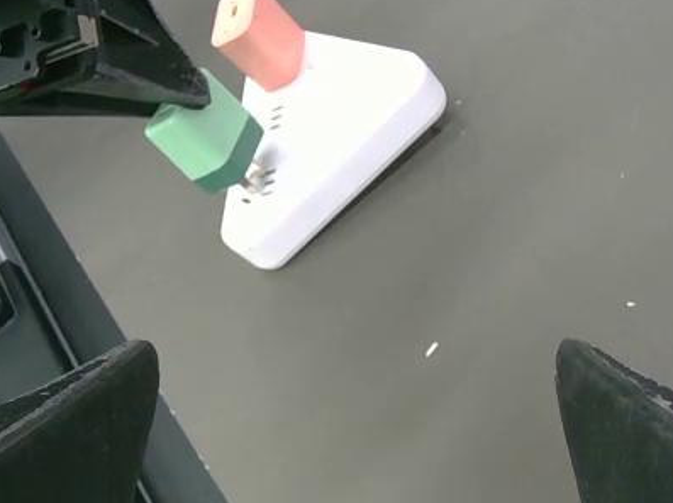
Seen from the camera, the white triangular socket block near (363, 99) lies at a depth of thirty-three centimetres.
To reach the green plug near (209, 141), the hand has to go left.
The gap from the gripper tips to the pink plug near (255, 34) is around twenty-four centimetres.
